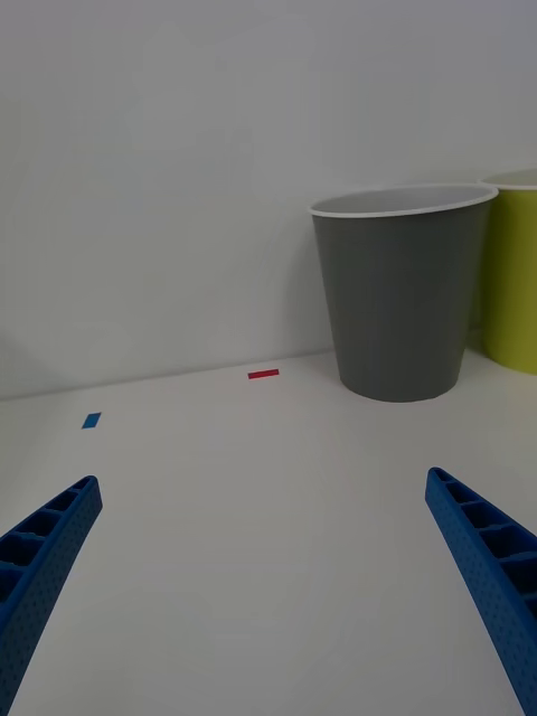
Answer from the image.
Prompt: From the camera, how far is the gray bin near (x=397, y=301), in cm?
Response: Around 46.8 cm.

Prompt: Could you work out the distance between the gray bin near (x=397, y=301) and pixel (x=284, y=217), in cm?
Response: It comes to 21.8 cm.

Prompt: Check if pixel (x=324, y=427) is closer to camera than pixel (x=109, y=658).
Response: no

Prompt: the depth at pixel (x=433, y=228), in cm?
Response: About 42.2 cm from the camera.

Prompt: Give me the range from the camera to pixel (x=410, y=601). (in cm)
Response: Looks like 30.5 cm.

Prompt: Distance of pixel (x=101, y=584) from the lens, in cm?
Response: Roughly 34.8 cm.

Prompt: Is pixel (x=284, y=217) less than 30 cm from the camera?
Response: no

Prompt: Tell me the distance from the viewpoint to pixel (x=288, y=326). (in cm)
Response: It's 66.4 cm away.

